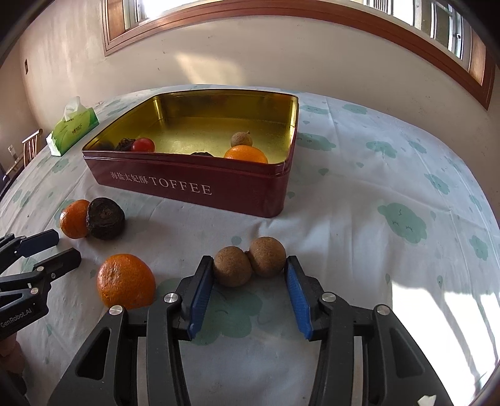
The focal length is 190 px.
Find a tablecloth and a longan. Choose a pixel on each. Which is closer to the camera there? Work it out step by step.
Tablecloth: at (359, 203), depth ≈ 16.0 cm
Longan: at (241, 139), depth ≈ 19.5 cm
Compare the depths: 16.0 < 19.5
Closer to the camera: tablecloth
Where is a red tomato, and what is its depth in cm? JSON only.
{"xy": [143, 145], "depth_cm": 19.1}
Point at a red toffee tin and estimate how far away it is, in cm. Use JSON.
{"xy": [187, 184], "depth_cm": 14.6}
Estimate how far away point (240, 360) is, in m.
0.087
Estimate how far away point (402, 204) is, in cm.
16.0
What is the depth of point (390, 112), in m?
0.405
